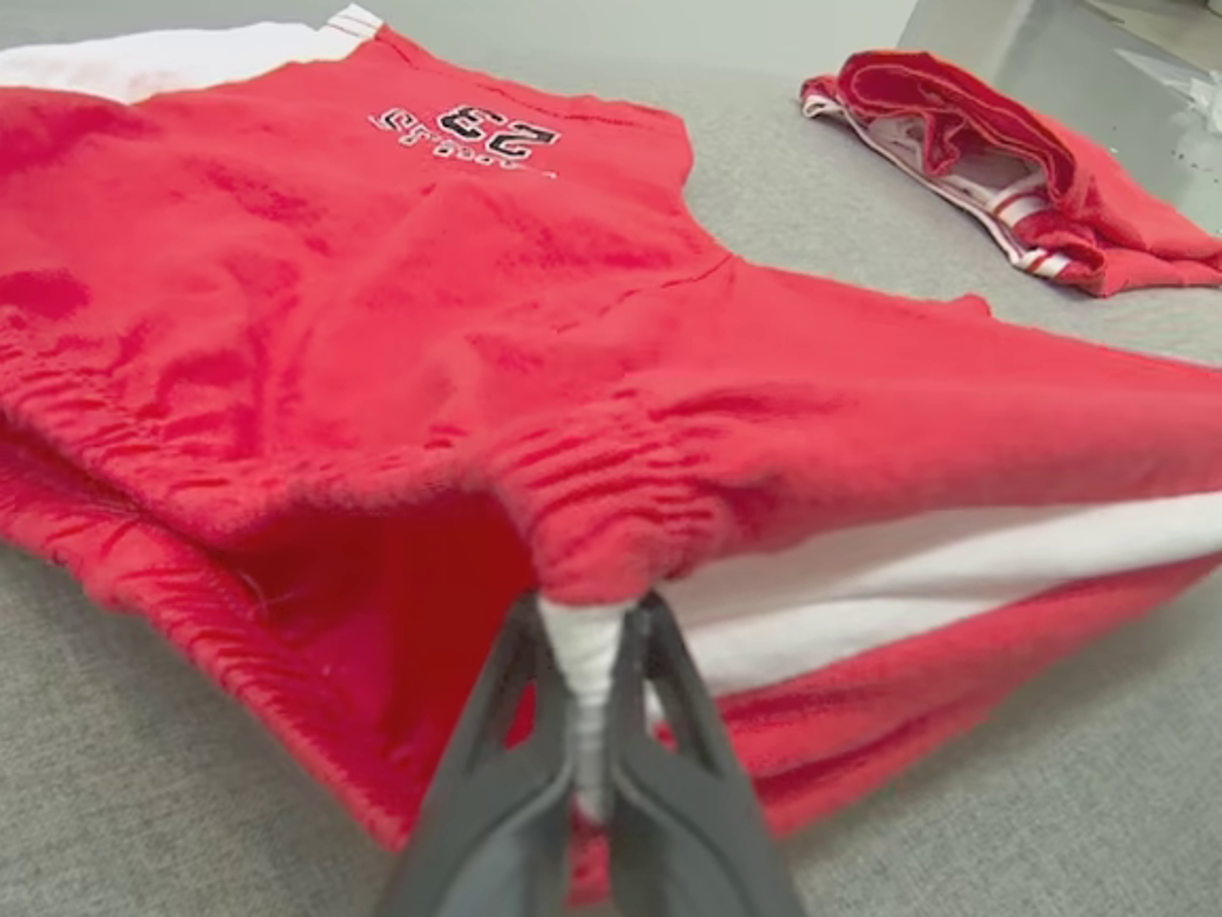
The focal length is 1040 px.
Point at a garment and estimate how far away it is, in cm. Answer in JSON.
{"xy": [1040, 187], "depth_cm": 44.3}
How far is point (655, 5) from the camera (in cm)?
89.9
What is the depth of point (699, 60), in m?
0.971
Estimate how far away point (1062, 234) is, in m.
0.438
